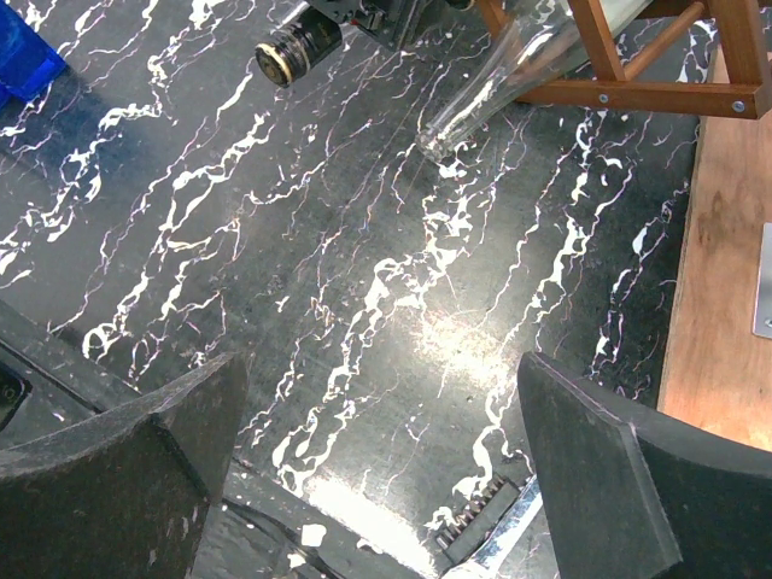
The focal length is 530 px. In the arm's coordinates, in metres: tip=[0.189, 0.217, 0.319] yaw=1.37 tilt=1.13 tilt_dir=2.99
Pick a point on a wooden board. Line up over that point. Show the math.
Wooden board: pixel (730, 385)
Going straight down, the gripper lands at: (413, 408)
Error right in the picture ≈ 0.258 m
Error up in the picture ≈ 0.016 m
Picture right, in the arm's axes = (cos(yaw), sin(yaw)) = (cos(1.37), sin(1.37)) = (0.199, 0.980)
Picture up, in the arm's axes = (-sin(yaw), cos(yaw)) = (-0.980, 0.199)
Move = error right × picture right + error up × picture up = 0.258 × (0.199, 0.980) + 0.016 × (-0.980, 0.199) = (0.036, 0.256) m
Goal = tip + move = (0.189, 0.217) + (0.036, 0.256) = (0.225, 0.473) m
Length of the move = √(0.036² + 0.256²) = 0.259 m
Already lined up (within 0.02 m)? 0.259 ≥ 0.02, so no
